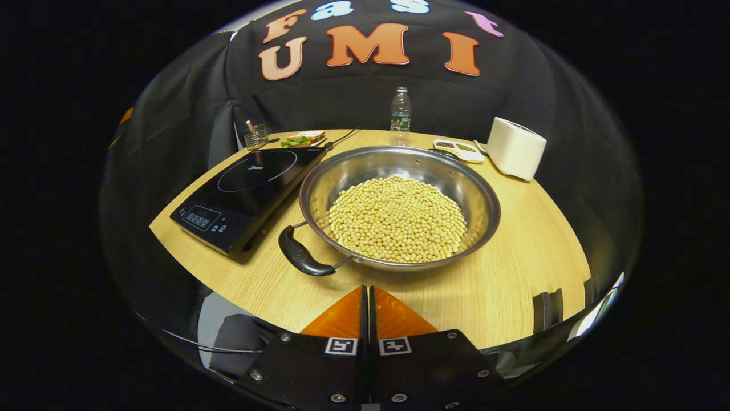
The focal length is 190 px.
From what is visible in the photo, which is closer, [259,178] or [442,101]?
[259,178]

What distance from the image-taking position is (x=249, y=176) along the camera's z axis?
31.8 cm

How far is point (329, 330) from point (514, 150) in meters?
0.540

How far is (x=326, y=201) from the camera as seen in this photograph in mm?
279

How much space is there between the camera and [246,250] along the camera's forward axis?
0.764 feet

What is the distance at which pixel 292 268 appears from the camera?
0.699 feet

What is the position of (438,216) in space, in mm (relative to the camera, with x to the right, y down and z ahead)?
(108, 11, 263)

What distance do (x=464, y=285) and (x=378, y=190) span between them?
22.0 cm

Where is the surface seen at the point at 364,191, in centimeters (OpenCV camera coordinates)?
(-0.4, -3.6, 31.5)

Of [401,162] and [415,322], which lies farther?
[401,162]

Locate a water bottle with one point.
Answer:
(401, 116)

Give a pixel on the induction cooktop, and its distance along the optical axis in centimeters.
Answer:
[251, 188], 28.3 centimeters

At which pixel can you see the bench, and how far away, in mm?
[513, 274], 179 mm

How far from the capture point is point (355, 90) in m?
0.653

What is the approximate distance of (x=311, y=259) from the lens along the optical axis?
0.500 feet

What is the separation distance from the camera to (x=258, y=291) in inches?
7.09

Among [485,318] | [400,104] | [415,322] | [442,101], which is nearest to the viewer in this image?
[415,322]

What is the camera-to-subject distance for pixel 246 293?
0.576 feet

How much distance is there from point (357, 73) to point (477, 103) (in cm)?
55.1

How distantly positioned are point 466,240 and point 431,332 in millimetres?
170
